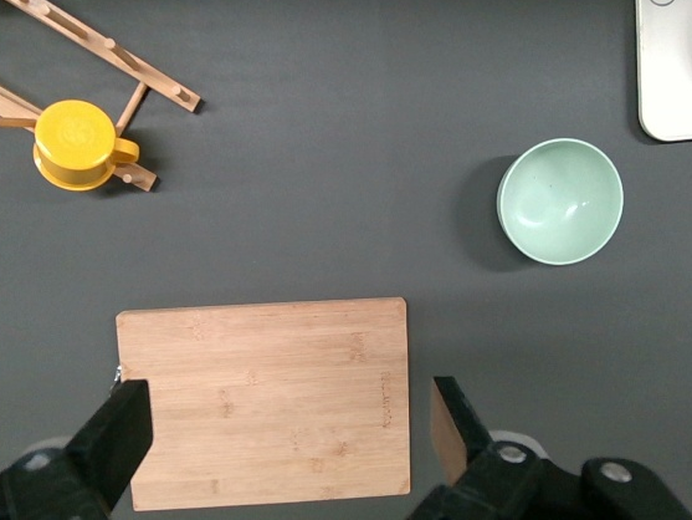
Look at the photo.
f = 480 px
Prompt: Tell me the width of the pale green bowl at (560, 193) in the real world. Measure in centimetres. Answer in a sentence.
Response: I'd estimate 13.0 cm.

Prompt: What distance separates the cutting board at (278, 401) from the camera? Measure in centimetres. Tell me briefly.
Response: Approximately 56.1 cm.

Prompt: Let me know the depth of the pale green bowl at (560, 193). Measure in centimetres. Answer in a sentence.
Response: That's 55.4 cm.

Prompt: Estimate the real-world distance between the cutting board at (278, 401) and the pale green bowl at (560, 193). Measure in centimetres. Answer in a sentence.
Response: I'd say 40.6 cm.

